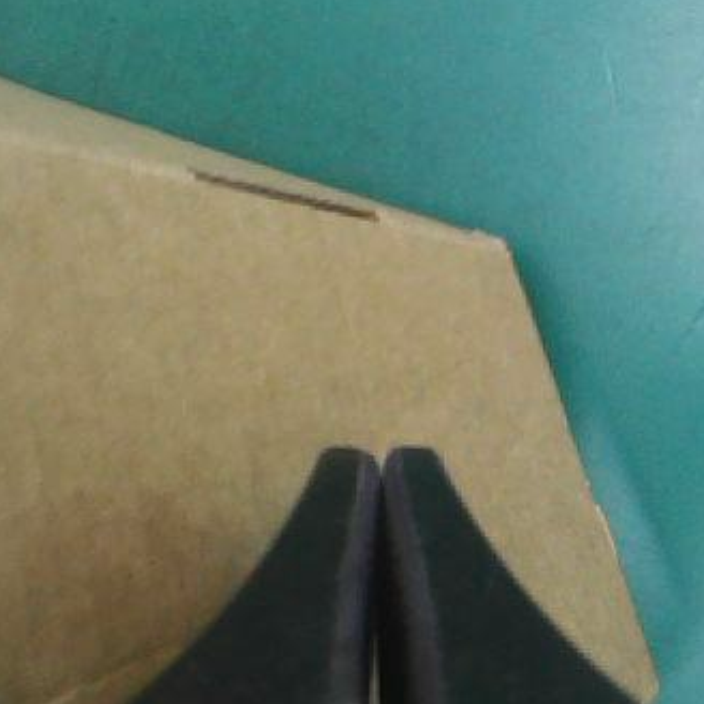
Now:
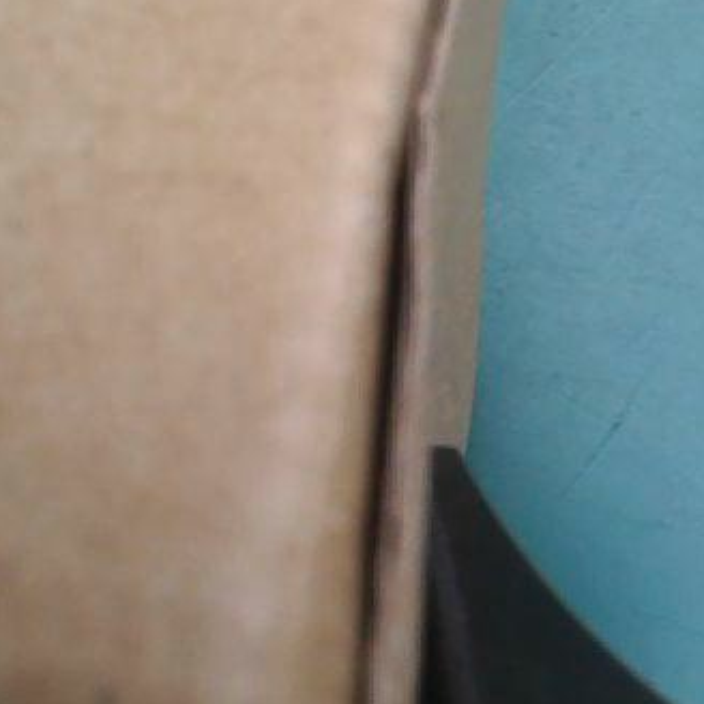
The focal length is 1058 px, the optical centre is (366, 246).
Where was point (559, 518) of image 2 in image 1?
[673, 376]
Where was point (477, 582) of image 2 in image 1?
on the gripper
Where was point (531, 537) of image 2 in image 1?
[646, 399]
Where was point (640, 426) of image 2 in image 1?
out of view
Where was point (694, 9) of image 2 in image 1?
out of view
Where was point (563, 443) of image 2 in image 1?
[669, 297]
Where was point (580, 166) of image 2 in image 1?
out of view
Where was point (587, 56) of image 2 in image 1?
out of view
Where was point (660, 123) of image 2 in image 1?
out of view
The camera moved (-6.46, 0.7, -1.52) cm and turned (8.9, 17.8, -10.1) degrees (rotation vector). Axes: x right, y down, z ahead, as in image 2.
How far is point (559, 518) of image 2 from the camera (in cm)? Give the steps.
In image 1: (673, 376)
Lens distortion: small
Corrected for the turn = (673, 376) rotated by (-8.9, -17.8, 10.1) degrees = (300, 563)
Disparity in x = 300 − 559 = -259 px
Pixels from centre = 300 − 366 = -66 px
Depth = (focal length × move right − pixels from centre × move ahead) ÷ disparity = (1058 × (-6.46) − (-66) × (-1.52)) ÷ (-259) = (-6834.68 − 100.32) ÷ (-259) = -6935 ÷ (-259) = 26.8 cm
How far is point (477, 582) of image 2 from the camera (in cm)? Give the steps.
In image 1: it moves with the camera, so can't triangulate
Depth by eye ≈ 9.0 cm
